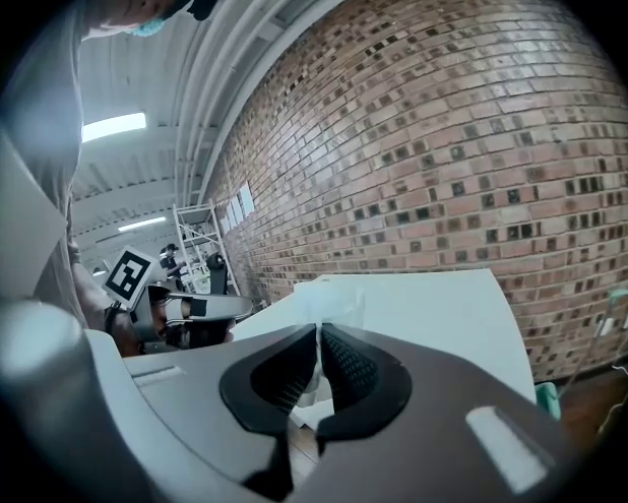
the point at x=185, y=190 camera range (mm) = 2627
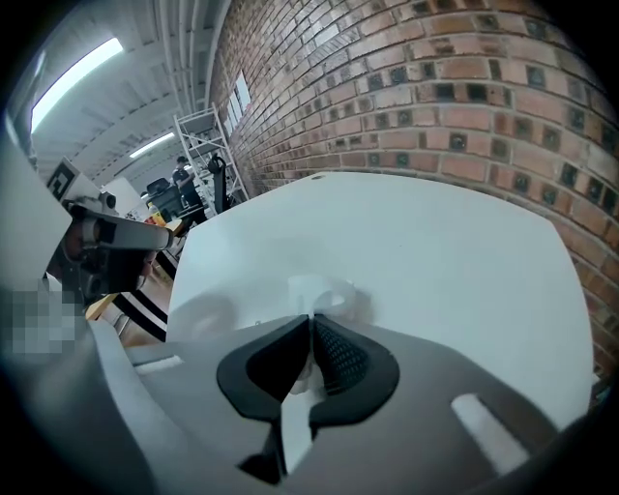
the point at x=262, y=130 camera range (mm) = 882
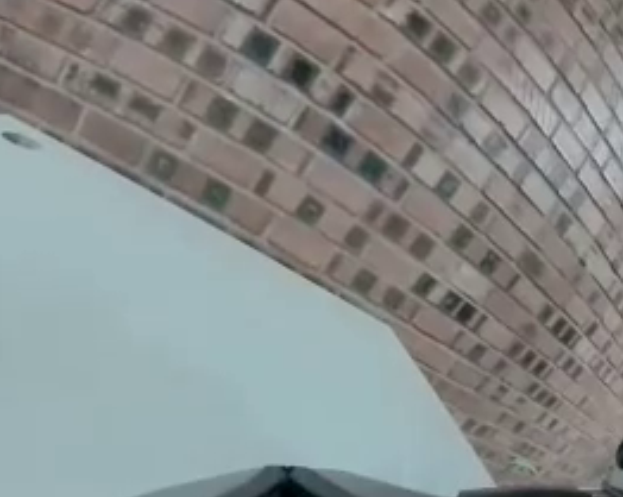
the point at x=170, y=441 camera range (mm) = 177
